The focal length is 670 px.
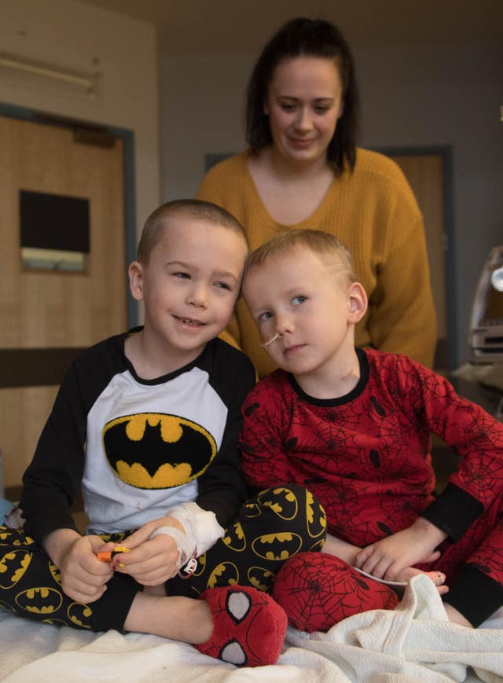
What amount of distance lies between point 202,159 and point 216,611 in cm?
415

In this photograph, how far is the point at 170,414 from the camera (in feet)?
4.08

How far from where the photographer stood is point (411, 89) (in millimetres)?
4762

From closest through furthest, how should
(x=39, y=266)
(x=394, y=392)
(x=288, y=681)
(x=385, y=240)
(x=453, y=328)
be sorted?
1. (x=288, y=681)
2. (x=394, y=392)
3. (x=385, y=240)
4. (x=39, y=266)
5. (x=453, y=328)

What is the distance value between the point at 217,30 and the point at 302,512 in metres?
3.92

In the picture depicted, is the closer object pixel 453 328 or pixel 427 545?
pixel 427 545

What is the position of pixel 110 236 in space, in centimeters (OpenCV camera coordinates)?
(-84, -63, 402)

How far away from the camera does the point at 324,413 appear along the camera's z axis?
123 centimetres

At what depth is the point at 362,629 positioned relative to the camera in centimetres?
93

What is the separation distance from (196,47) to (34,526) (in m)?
4.13

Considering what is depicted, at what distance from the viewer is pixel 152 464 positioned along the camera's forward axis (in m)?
1.22

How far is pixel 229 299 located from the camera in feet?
4.08

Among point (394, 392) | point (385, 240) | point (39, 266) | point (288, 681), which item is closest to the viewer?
point (288, 681)

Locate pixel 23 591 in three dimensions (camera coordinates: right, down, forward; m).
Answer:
(-0.36, 0.39, 1.06)

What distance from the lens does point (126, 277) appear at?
13.4ft

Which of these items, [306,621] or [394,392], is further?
[394,392]

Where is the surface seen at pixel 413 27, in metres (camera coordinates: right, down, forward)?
(1.04, -2.03, 4.34)

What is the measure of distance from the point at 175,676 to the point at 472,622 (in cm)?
45

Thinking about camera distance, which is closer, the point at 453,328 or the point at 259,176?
the point at 259,176

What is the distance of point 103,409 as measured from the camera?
4.11ft

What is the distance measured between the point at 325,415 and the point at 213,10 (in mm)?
3449

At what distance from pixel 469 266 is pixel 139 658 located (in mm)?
4321

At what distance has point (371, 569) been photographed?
1.11 m
